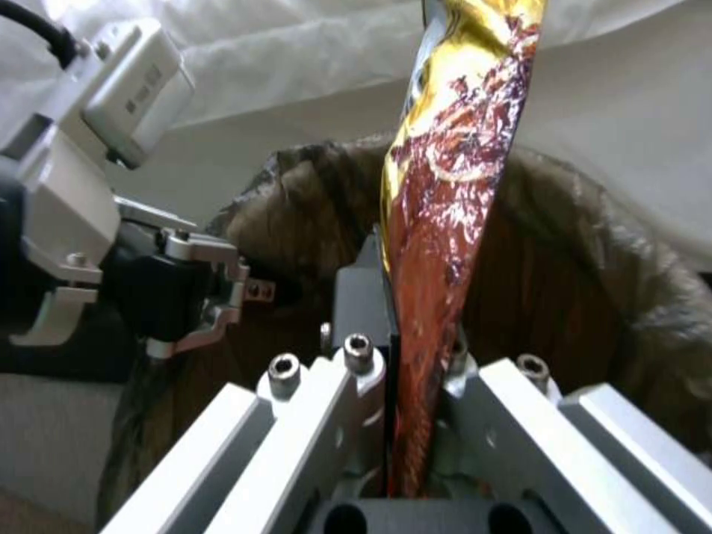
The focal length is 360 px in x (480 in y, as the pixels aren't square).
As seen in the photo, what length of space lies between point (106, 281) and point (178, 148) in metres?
0.202

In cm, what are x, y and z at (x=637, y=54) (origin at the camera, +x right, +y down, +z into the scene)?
(22.6, -12.8, 29.0)

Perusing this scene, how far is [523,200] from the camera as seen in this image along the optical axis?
219 millimetres

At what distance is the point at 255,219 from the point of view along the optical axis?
0.213 metres

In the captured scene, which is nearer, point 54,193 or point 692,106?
point 54,193

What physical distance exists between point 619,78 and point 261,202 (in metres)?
0.290

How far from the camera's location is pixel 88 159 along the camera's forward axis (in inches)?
5.83

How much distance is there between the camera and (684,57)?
0.980ft

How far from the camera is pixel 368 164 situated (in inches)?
8.75

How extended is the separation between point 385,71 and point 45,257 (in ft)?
0.653

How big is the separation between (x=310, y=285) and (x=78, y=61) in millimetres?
155

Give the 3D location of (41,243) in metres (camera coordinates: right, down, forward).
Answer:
(-0.113, -0.006, 0.131)

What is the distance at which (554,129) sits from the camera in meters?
0.294

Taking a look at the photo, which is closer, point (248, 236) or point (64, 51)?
point (64, 51)

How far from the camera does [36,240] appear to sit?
130mm

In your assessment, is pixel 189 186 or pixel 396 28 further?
pixel 189 186

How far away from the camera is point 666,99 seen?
299mm
